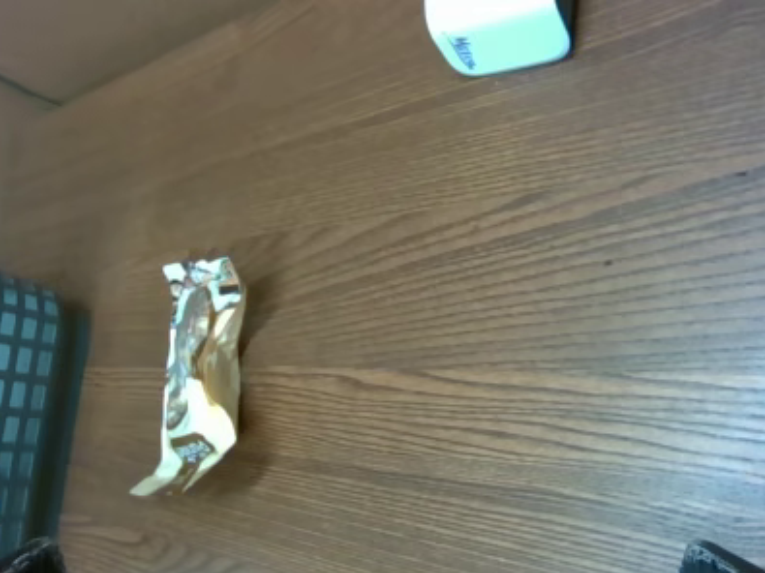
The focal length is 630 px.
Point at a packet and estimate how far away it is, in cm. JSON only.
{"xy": [208, 291], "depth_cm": 54.0}
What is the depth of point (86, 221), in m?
0.787
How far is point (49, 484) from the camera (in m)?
0.688
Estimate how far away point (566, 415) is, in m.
0.377
